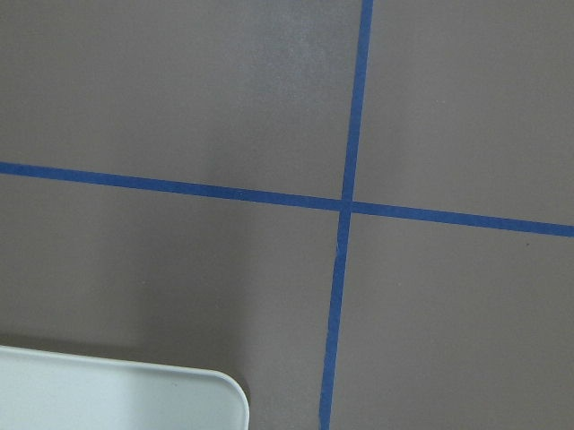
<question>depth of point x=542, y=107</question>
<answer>Around 14.8 in.</answer>
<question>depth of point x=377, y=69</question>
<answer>Around 14.7 in.</answer>
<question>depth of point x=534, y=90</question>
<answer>Around 14.8 in.</answer>
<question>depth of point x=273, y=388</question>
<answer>Around 14.0 in.</answer>
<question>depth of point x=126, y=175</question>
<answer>Around 14.3 in.</answer>
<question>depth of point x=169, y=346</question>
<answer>Around 14.0 in.</answer>
